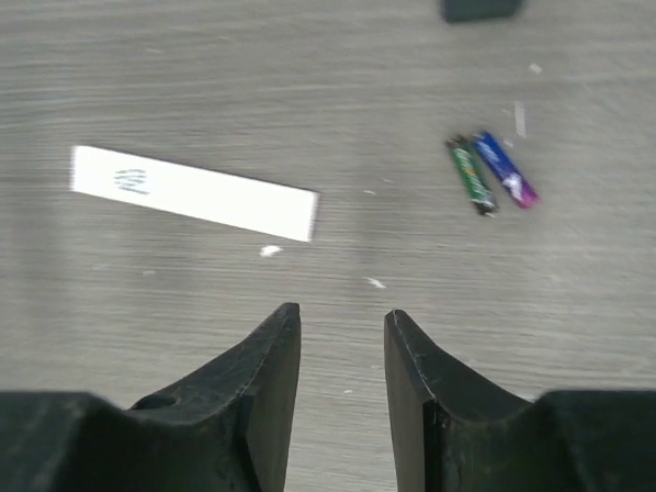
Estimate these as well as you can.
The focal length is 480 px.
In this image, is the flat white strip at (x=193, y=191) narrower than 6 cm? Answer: yes
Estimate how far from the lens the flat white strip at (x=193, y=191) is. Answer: 28.0 cm
